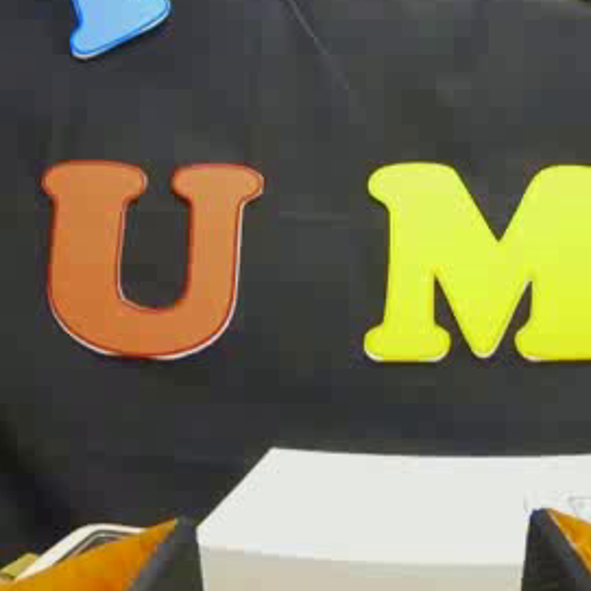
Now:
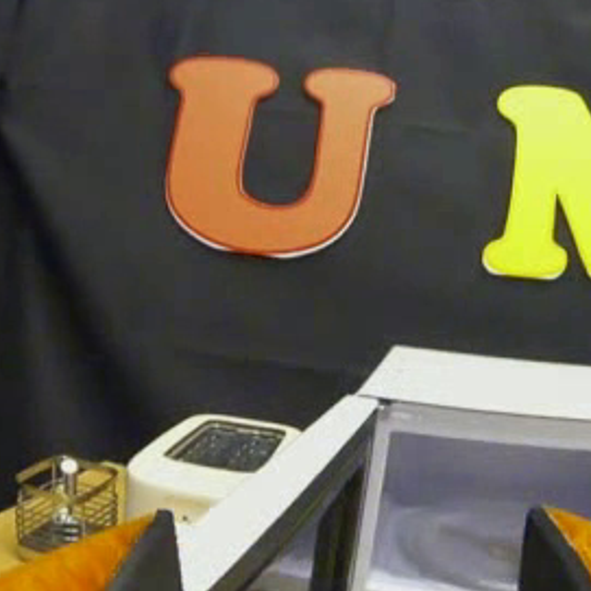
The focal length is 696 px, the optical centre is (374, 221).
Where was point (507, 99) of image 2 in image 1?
[377, 180]
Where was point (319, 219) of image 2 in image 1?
[198, 319]
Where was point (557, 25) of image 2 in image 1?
[427, 93]
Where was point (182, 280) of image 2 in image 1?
[75, 386]
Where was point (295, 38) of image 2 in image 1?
[161, 132]
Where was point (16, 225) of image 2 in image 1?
out of view
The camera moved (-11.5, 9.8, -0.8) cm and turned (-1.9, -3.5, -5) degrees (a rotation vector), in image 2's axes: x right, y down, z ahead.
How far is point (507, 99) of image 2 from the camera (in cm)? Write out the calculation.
In image 1: (377, 180)
Lens distortion: too large to triangulate
Depth by eye ≈ 92.7 cm
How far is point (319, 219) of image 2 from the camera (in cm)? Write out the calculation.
In image 1: (198, 319)
Lens distortion: too large to triangulate
Depth by eye ≈ 90.1 cm
